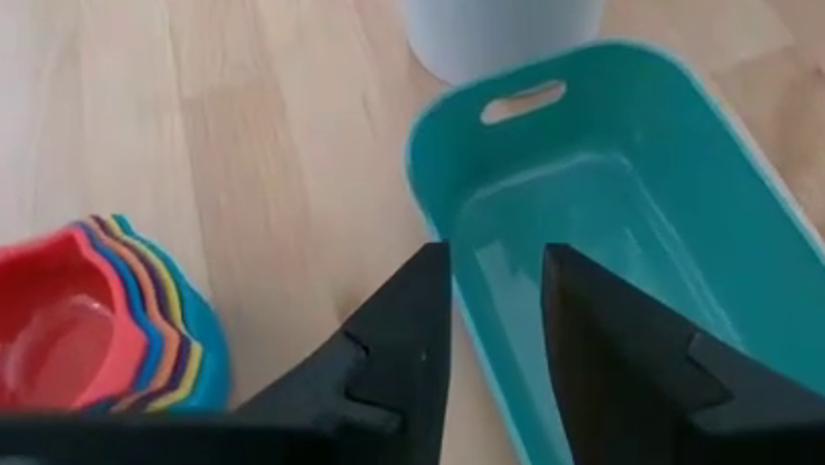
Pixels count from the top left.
**Question:** How long is a straight line from the fingertips to the teal basket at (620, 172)?
**Answer:** Looks like 7 inches.

**Question:** What's the fingertip-to-target distance if the target is the small round white pot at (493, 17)?
**Answer:** That's about 6 inches.

